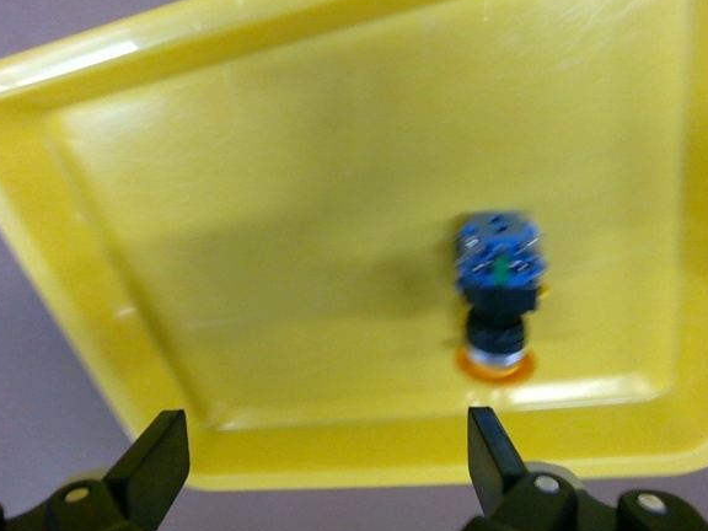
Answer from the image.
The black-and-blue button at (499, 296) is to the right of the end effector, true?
Yes
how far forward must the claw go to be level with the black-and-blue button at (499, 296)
Approx. 0.044 meters
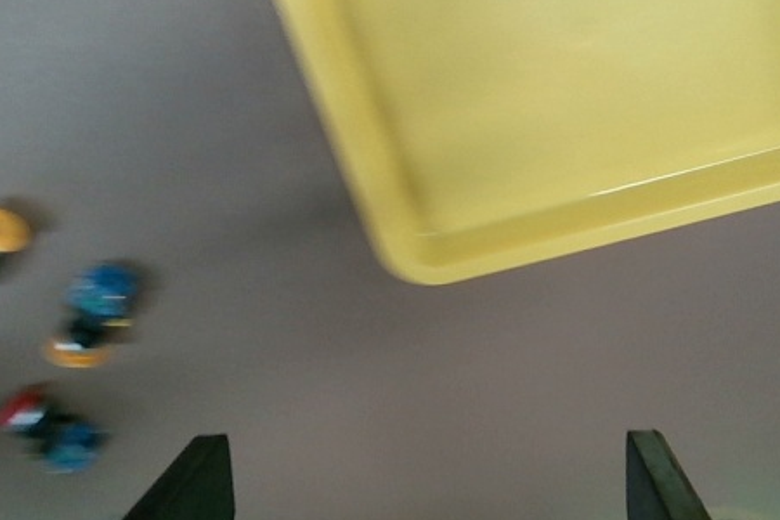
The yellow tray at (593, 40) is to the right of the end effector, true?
Yes
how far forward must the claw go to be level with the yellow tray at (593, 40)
Approx. 0.280 meters
